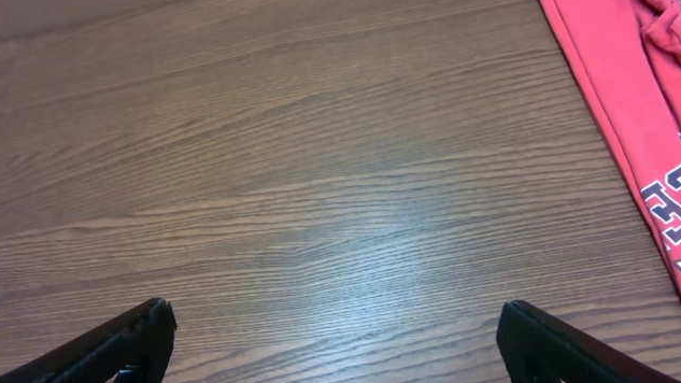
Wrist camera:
Please give distance of the surface at <634, 309> from the surface at <62, 118>. (Unit: mm) No need to be exact. Reply in plain English.
Answer: roughly 707 mm
Please give distance of the surface at <442, 364> from the surface at <53, 274>. (Unit: mm) No need to be exact. Reply in plain English.
Answer: roughly 430 mm
Please give distance of the surface at <52, 38> from the surface at <439, 271>. (Unit: mm) No need to be exact. Reply in plain English.
Answer: roughly 716 mm
Find the depth of the surface at <397, 83>. (Unit: mm) No need to be exact. Reply in plain English.
Answer: Around 426 mm.
